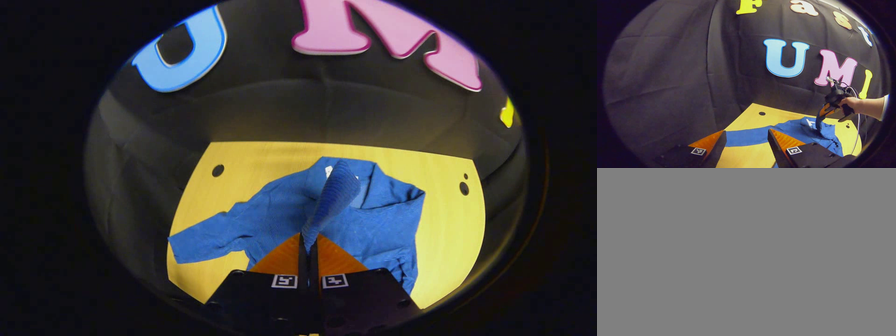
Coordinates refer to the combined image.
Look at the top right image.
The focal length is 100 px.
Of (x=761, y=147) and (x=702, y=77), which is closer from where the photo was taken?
(x=761, y=147)

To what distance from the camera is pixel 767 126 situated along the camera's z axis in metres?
0.513

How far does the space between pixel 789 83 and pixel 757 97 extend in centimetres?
30.0

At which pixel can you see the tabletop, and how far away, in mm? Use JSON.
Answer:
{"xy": [746, 162], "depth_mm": 283}

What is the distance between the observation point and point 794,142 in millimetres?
86

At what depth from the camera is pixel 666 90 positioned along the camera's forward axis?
44.2cm

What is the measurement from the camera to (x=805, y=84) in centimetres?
62.0

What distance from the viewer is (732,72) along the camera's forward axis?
0.783 metres

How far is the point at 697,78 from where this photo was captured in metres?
0.622

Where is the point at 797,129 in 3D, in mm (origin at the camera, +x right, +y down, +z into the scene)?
(311, 307, 459)

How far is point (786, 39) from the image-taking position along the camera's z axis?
1.854 feet

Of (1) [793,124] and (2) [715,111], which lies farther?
(2) [715,111]

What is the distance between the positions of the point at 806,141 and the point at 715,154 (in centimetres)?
52.7

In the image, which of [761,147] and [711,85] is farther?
[711,85]

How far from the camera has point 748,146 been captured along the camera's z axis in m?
0.377

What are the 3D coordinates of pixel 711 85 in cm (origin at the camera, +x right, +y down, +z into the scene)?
(-28.0, 0.8, 72.3)

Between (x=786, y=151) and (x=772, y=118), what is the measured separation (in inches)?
23.71

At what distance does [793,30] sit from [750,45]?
347mm
